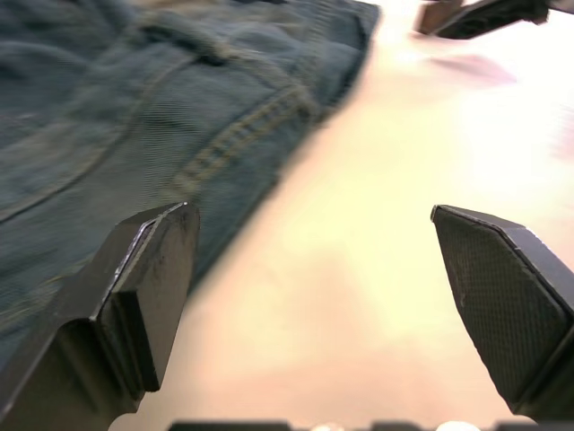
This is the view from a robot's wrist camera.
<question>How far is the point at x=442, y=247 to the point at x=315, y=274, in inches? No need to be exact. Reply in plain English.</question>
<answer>I'd say 2 in.</answer>
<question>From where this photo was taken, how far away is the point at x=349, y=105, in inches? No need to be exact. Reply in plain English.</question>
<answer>Roughly 10 in from the viewpoint.</answer>
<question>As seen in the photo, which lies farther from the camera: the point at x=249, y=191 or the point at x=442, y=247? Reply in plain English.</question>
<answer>I think the point at x=249, y=191.</answer>
